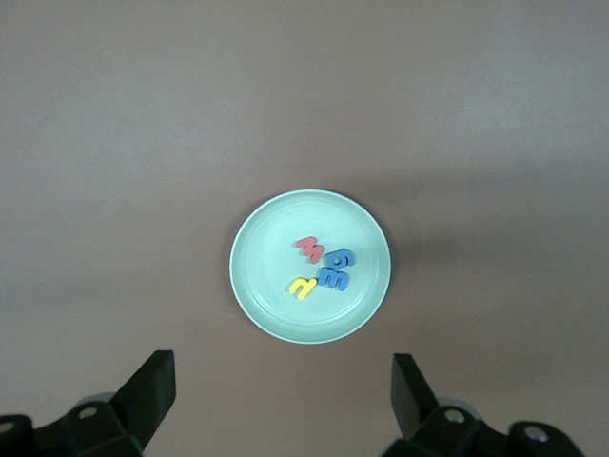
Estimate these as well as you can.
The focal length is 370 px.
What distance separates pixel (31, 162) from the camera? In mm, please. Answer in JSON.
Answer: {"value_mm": 449}
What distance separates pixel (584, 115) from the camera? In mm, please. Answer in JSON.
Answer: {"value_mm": 455}
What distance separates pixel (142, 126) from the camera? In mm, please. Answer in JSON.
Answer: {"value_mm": 444}
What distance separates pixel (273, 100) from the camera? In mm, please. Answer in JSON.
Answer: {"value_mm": 442}
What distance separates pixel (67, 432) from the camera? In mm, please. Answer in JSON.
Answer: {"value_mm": 97}
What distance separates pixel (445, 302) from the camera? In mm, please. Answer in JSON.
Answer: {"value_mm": 500}
